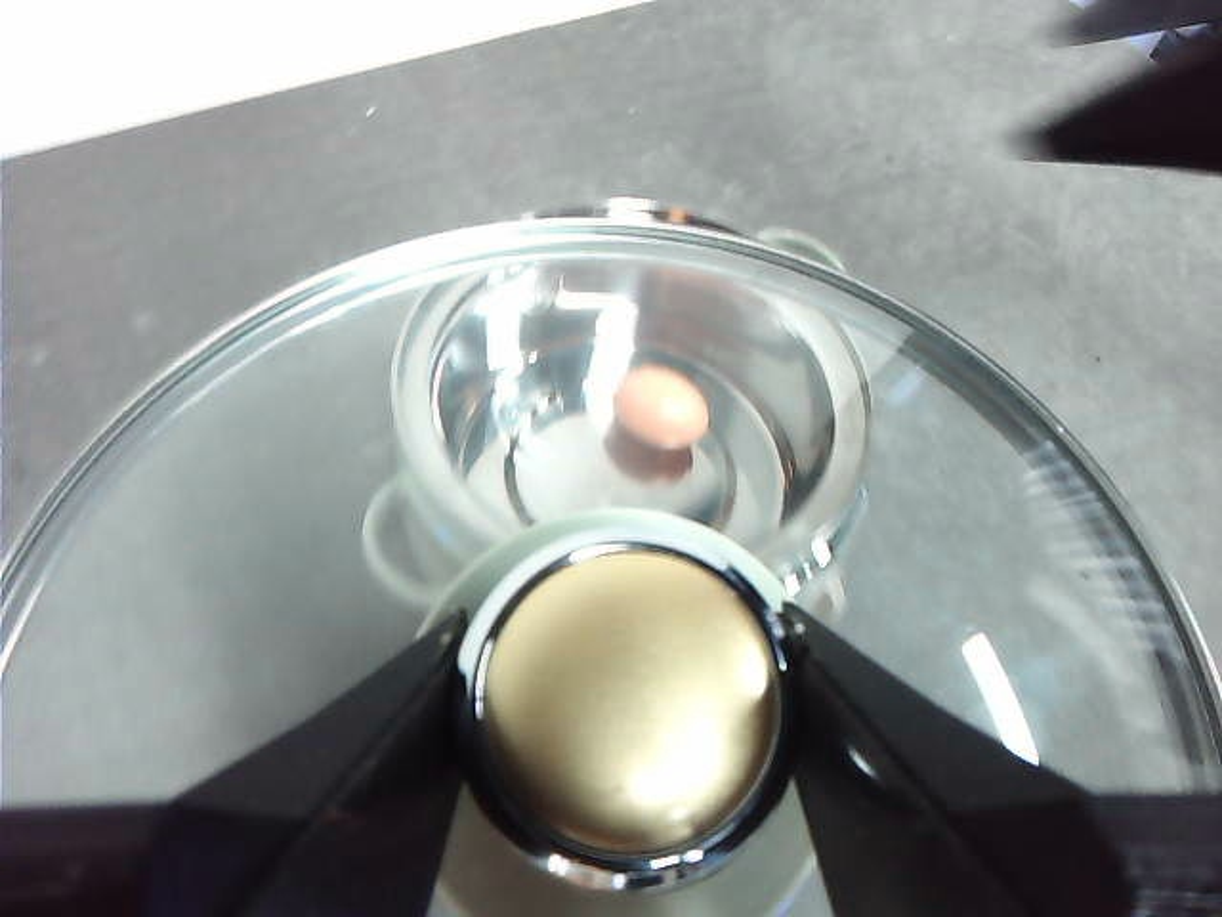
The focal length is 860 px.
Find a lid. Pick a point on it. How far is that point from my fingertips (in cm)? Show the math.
Where the fingertips would meet: pixel (624, 634), depth ≈ 13.3 cm
Lid: pixel (256, 535), depth ≈ 49.1 cm
Ahead = object depth - fingertip depth = 49.1 - 13.3 = 35.8 cm
Right of the fingertips ≈ -20.8 cm
Down from the fingertips ≈ 1.6 cm
Total distance = √(ahead² + right² + down²) = √(35.8² + (-20.8)² + 1.6²) = 41.4 cm
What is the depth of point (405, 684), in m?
0.102
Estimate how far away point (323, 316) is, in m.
0.173
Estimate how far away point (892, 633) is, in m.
0.495
